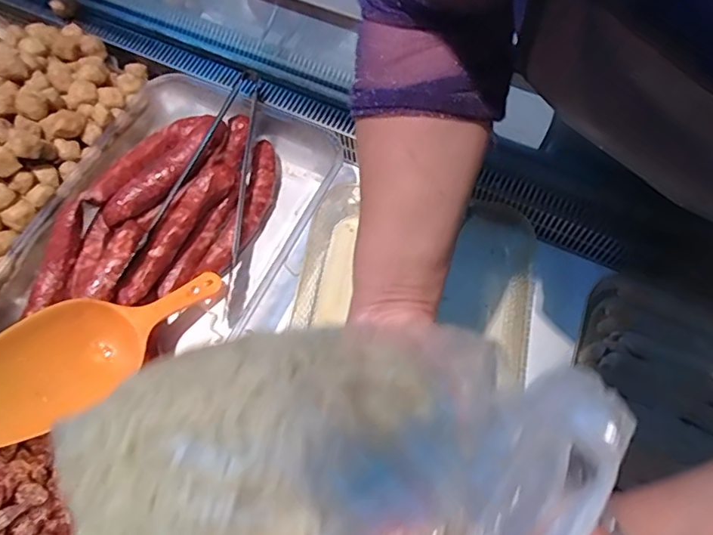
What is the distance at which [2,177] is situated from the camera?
2.002ft

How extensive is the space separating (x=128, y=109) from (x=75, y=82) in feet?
0.219

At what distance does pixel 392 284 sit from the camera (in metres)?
0.388

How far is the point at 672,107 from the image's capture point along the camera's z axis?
0.214 m

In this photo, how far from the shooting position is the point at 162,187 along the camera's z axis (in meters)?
0.649

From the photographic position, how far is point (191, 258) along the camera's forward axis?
631mm

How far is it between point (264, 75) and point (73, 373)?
0.406 metres

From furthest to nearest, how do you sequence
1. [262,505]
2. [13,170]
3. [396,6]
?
1. [13,170]
2. [396,6]
3. [262,505]

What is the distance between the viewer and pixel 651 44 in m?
0.206

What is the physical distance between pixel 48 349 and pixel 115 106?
0.318 m

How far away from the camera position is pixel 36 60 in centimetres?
68.2

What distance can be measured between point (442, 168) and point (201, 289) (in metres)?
0.356

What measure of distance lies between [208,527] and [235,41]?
0.662 metres

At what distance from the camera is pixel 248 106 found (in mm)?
677

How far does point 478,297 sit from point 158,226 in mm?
374

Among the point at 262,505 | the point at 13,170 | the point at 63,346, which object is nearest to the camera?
the point at 262,505

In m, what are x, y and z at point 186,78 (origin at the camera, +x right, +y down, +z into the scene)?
(-0.223, -0.248, 0.707)

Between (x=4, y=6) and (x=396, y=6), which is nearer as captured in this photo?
(x=396, y=6)

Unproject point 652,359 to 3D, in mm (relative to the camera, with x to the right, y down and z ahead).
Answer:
(296, 92, 526)

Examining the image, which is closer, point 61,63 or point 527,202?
point 527,202

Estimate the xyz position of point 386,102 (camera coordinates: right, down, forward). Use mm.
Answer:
(20, -110, 356)

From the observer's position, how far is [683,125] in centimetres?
21.4

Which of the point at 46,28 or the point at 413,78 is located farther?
the point at 46,28
